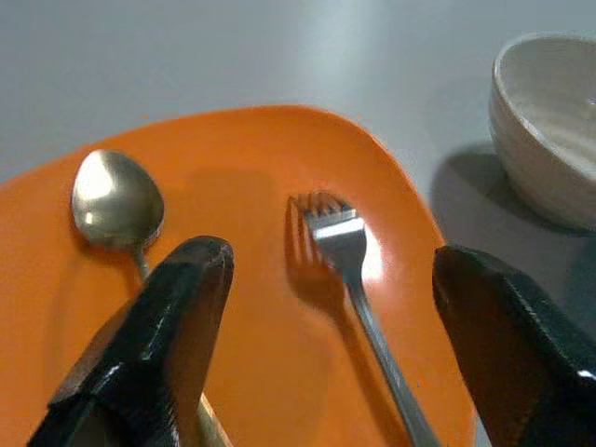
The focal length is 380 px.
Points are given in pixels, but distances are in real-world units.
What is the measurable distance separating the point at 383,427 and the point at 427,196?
131 mm

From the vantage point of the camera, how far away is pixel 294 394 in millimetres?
151

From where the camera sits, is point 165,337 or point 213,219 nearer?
point 165,337

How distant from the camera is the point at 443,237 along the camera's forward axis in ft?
0.68

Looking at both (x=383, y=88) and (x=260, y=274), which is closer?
(x=260, y=274)

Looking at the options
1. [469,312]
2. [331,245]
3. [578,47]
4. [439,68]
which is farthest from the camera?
[439,68]

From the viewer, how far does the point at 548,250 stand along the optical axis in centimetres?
21.2

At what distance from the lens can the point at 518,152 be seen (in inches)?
8.02

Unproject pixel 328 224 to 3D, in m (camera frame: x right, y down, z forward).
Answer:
(0.012, -0.001, 0.183)

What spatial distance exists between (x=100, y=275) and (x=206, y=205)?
0.06m

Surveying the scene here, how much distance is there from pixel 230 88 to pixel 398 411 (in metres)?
0.22

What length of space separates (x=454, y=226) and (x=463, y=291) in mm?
138

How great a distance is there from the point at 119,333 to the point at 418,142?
0.748 feet

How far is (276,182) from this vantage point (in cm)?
20.5

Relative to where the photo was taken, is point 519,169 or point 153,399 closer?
point 153,399

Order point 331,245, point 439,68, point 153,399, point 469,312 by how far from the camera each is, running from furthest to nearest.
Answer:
point 439,68 → point 331,245 → point 469,312 → point 153,399

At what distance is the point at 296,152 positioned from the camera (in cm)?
21.4

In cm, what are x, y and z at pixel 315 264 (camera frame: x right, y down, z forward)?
(0.6, 1.9, 18.3)

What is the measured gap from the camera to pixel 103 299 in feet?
0.53

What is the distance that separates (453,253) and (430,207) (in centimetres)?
13.3

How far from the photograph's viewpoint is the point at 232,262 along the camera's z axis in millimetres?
108

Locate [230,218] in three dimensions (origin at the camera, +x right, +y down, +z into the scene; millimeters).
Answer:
(-38, -4, 192)

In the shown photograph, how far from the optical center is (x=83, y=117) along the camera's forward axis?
221 millimetres
